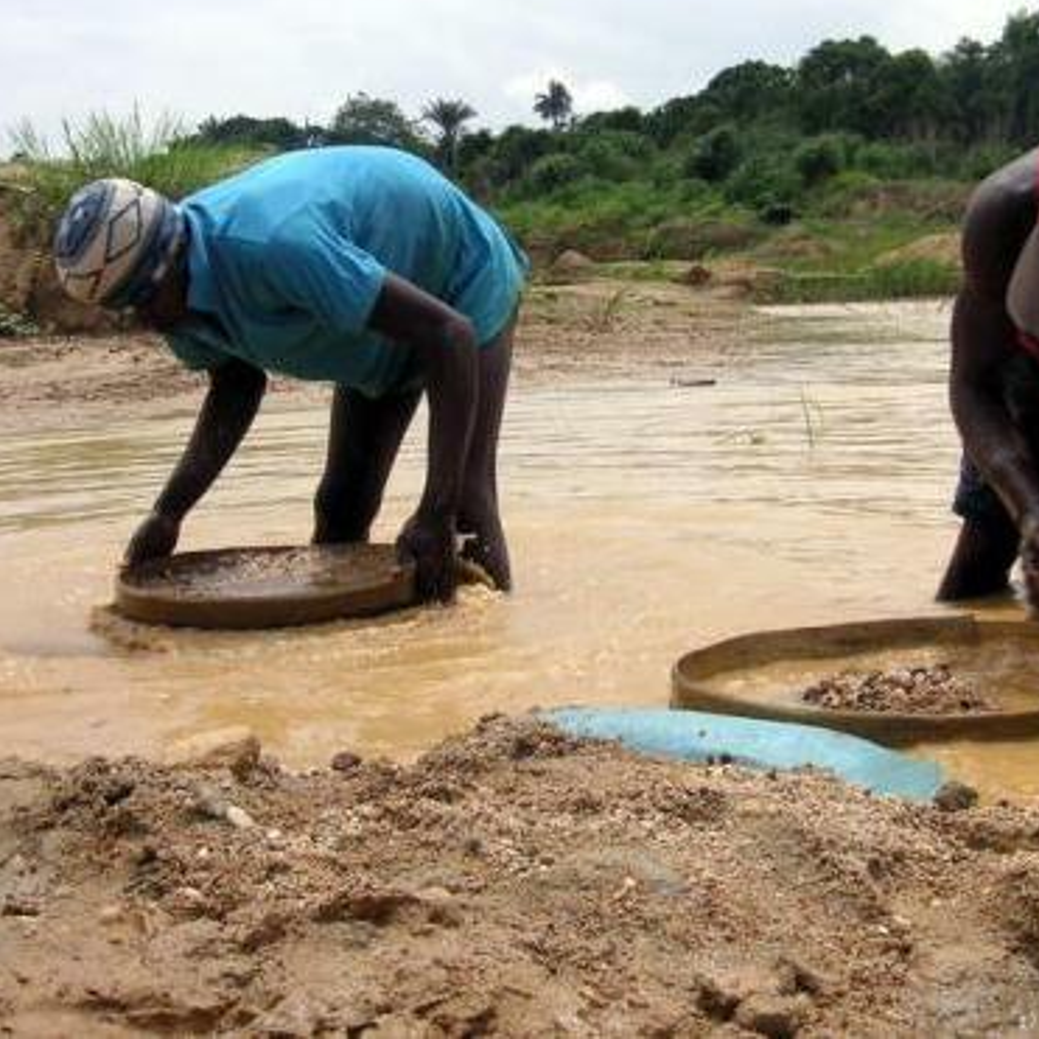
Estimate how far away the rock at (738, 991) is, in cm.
207.0
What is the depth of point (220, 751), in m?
3.12
